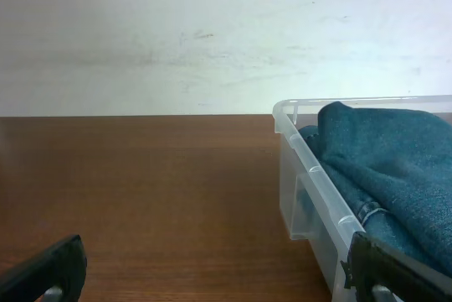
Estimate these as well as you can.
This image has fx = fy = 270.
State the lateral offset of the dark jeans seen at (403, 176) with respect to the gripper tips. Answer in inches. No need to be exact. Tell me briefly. That's 5 inches to the right.
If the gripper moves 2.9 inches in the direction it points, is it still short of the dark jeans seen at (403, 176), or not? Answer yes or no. Yes
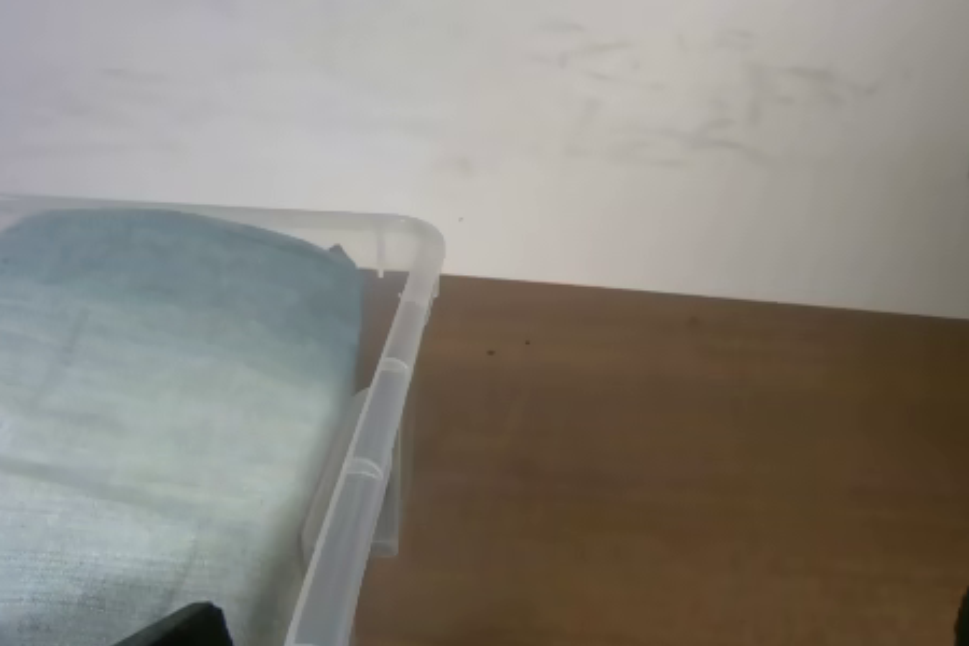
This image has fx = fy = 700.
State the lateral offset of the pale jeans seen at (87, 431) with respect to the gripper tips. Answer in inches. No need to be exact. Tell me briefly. That's 5 inches to the left.
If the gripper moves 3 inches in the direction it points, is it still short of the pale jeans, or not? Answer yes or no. Yes
